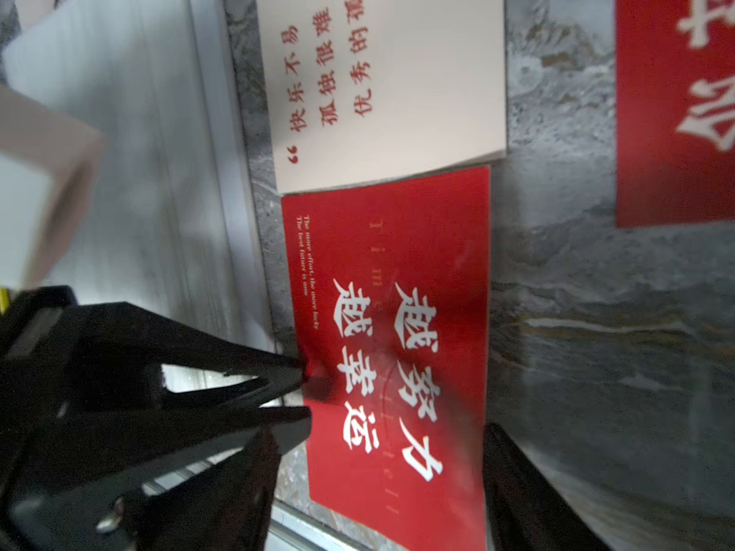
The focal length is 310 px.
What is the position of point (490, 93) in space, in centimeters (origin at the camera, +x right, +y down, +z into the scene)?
(3.7, -5.1, 9.0)

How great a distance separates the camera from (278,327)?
159 mm

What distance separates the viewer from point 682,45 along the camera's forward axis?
0.219 ft

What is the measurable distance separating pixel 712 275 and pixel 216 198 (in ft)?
0.625

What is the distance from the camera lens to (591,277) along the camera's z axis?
0.084 m

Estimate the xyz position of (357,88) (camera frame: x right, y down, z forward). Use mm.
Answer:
(-4, -65, 113)

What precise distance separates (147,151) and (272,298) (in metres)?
0.108

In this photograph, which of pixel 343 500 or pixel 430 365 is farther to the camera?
pixel 343 500

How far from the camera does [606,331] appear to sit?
8.4cm

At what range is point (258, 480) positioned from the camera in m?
0.083

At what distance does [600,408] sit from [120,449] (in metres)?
0.136

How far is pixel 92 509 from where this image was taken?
0.279 ft

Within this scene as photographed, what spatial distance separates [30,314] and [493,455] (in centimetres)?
16.4

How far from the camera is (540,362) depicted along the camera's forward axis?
94 millimetres

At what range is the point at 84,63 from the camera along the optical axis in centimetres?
18.9

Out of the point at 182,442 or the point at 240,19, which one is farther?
the point at 240,19

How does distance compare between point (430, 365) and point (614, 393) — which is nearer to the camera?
point (614, 393)

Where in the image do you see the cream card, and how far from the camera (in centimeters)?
[407,95], 10.3 centimeters
